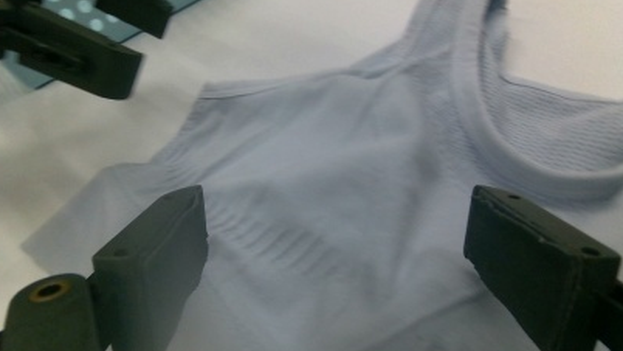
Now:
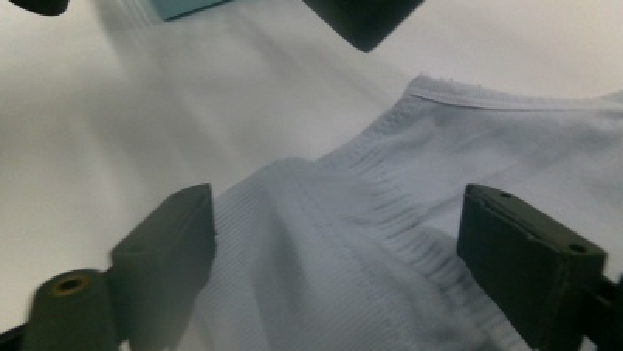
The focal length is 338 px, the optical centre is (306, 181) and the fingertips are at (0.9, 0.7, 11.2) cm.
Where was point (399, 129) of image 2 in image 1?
[197, 124]
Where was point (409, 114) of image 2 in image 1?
[201, 111]
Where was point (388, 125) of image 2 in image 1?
[190, 123]
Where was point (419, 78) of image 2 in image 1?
[205, 85]
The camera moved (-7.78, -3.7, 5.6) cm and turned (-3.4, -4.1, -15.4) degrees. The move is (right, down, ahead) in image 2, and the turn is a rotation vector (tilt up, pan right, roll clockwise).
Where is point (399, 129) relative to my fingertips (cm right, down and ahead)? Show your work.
Match in image 1: (197, 124)
Lens distortion: small
With the camera's turn undone = (197, 124) rotated by (3.4, 4.1, 15.4) degrees = (243, 81)
Disparity in x = 243 - 399 = -156 px
Pixels from centre = 243 - 306 = -63 px
Depth = (focal length × move right - pixels from centre × move ahead) / disparity = (338 × (-7.78) - (-63) × 5.6) / (-156) = (-2629.64 - (-352.8)) / (-156) = -2276.84 / (-156) = 14.6 cm
Right of the camera = (x - centre x) × depth / focal length = (399 - 306) × 14.6 / 338 = 4.0 cm
Down from the camera = (y - centre y) × depth / focal length = (129 - 181) × 14.6 / 338 = -2.2 cm
Offset = (right, down, depth) - fingertips = (4.0, -2.2, 14.6) - (0.9, 0.7, 11.2) = (3.1, -2.9, 3.4) cm
Between the fingers? no
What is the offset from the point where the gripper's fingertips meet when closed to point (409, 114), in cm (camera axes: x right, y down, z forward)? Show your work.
Match in image 1: (201, 111)
Lens distortion: small
With the camera's turn undone = (201, 111) rotated by (3.4, 4.1, 15.4) degrees = (250, 69)
Disparity in x = 250 - 409 = -159 px
Pixels from centre = 250 - 306 = -56 px
Depth = (focal length × move right - pixels from centre × move ahead) / disparity = (338 × (-7.78) - (-56) × 5.6) / (-159) = (-2629.64 - (-313.6)) / (-159) = -2316.04 / (-159) = 14.6 cm
Right of the camera = (x - centre x) × depth / focal length = (409 - 306) × 14.6 / 338 = 4.4 cm
Down from the camera = (y - centre y) × depth / focal length = (114 - 181) × 14.6 / 338 = -2.9 cm
Offset = (right, down, depth) - fingertips = (4.4, -2.9, 14.6) - (0.9, 0.7, 11.2) = (3.5, -3.6, 3.4) cm
Between the fingers? no
